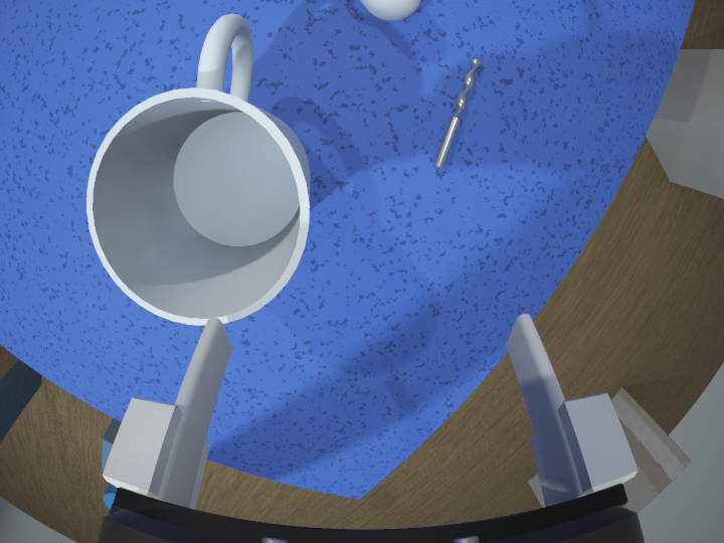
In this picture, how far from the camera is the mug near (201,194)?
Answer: ~17.3 centimetres
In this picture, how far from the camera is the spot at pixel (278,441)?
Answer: ~26.4 centimetres
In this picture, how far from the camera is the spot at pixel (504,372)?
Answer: ~127.1 centimetres
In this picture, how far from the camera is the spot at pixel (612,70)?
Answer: ~17.5 centimetres
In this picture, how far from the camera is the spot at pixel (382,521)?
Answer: ~168.2 centimetres
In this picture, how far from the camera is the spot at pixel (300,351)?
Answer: ~22.8 centimetres
